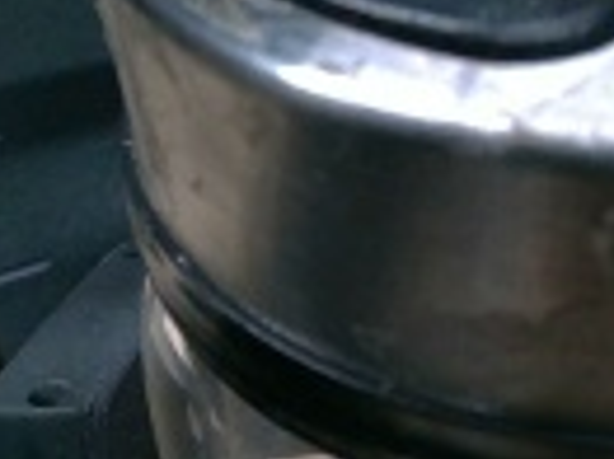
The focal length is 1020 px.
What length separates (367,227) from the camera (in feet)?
0.15

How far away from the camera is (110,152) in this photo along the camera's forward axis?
0.24 meters

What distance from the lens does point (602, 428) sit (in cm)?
4.9

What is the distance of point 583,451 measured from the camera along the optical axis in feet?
0.16

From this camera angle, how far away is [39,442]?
7.4 centimetres

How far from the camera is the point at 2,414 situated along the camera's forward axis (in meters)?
0.07

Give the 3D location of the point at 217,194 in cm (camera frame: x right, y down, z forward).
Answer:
(-0.4, -0.2, 5.2)

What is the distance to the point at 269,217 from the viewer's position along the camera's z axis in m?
0.05

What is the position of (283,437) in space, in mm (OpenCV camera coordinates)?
(-1, 12, 58)

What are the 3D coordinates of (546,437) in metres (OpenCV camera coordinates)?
(0.012, 0.010, 0.050)

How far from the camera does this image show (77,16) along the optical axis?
11.29 inches

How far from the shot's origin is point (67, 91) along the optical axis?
259mm

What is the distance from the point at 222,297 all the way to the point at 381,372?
10 mm
